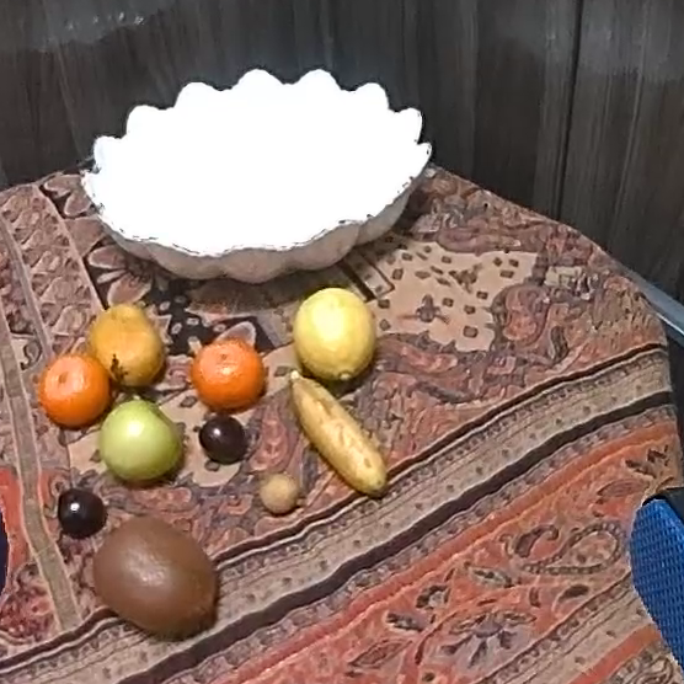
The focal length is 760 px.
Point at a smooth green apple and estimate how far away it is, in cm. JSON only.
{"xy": [138, 442], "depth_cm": 42.1}
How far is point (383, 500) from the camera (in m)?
0.42
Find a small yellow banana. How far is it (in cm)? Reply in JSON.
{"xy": [338, 432], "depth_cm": 43.0}
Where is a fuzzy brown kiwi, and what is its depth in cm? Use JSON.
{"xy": [156, 580], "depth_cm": 33.9}
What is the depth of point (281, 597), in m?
0.37
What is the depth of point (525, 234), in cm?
60.6
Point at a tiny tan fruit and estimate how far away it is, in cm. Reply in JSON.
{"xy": [277, 491], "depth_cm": 41.1}
